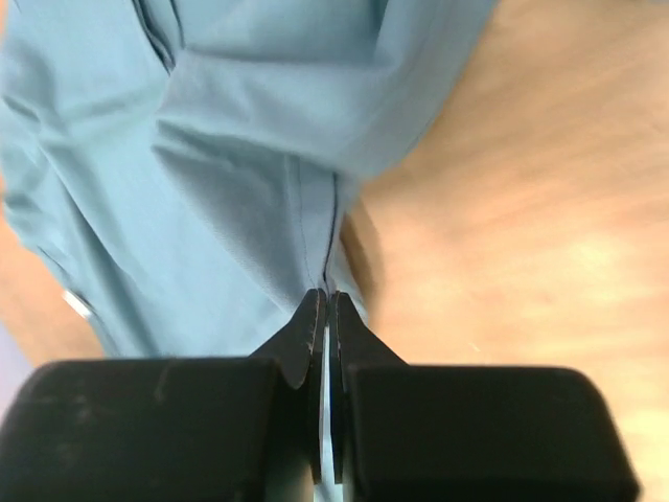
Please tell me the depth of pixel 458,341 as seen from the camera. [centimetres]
24cm from the camera.
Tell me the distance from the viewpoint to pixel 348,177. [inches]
About 8in.
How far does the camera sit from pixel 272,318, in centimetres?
Roughly 30cm.
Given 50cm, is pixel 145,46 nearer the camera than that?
yes
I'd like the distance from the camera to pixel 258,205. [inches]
Looks like 9in.
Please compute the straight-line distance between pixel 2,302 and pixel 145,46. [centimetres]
It comes to 51cm.
